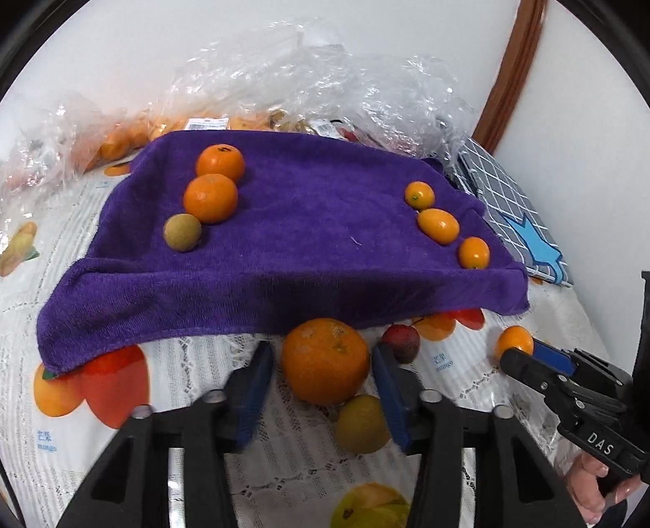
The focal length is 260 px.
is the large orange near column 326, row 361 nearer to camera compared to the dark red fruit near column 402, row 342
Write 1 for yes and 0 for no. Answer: 1
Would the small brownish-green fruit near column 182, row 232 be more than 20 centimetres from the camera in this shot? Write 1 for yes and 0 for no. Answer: 0
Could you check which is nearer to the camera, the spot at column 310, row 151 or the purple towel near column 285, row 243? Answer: the purple towel near column 285, row 243
